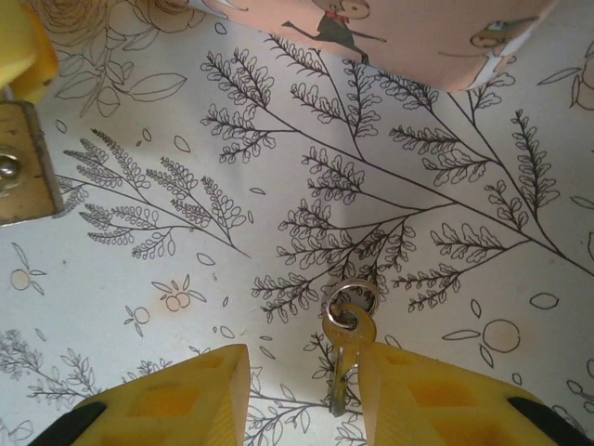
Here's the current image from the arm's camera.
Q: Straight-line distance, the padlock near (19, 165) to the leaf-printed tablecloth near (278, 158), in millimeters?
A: 62
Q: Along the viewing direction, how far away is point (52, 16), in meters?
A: 0.124
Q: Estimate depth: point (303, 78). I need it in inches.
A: 4.1
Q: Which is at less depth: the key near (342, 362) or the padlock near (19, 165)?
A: padlock
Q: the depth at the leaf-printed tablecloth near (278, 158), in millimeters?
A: 107
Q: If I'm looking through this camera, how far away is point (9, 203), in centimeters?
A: 7.7
